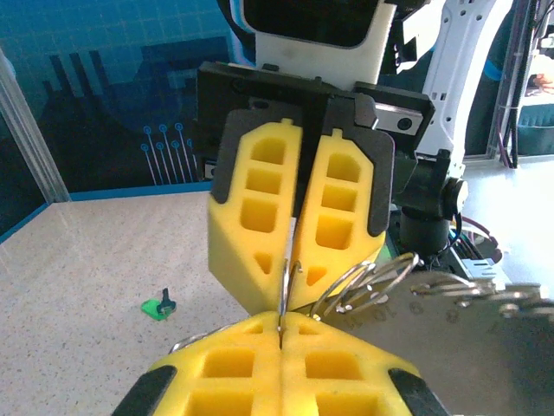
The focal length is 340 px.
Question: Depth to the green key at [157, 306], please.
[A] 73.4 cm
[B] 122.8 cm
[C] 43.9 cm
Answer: C

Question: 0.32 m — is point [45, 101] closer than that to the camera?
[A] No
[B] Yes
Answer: A

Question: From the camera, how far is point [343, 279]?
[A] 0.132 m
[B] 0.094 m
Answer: B

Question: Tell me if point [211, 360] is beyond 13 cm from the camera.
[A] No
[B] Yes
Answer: A

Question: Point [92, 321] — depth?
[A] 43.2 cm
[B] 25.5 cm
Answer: A

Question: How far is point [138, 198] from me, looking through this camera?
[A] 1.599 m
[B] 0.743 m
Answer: B

